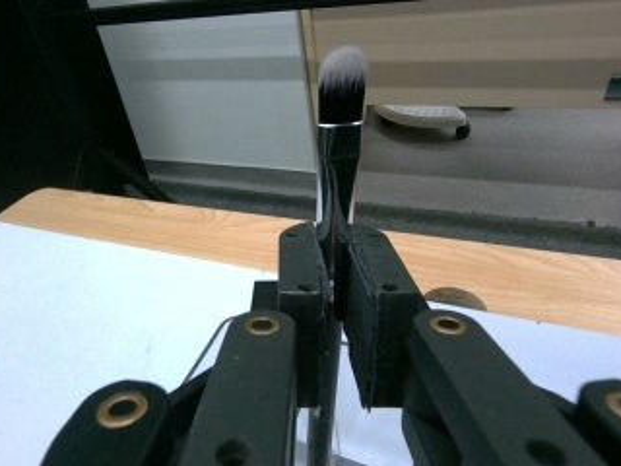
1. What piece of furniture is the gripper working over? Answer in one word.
Table
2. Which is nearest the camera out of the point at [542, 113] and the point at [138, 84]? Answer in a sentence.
The point at [138, 84] sits closer.
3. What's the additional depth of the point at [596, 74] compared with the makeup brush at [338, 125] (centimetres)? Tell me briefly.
Around 100.1 centimeters deeper.
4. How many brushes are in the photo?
Just one
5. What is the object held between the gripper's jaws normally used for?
It is normally used for applying makeup to the face.
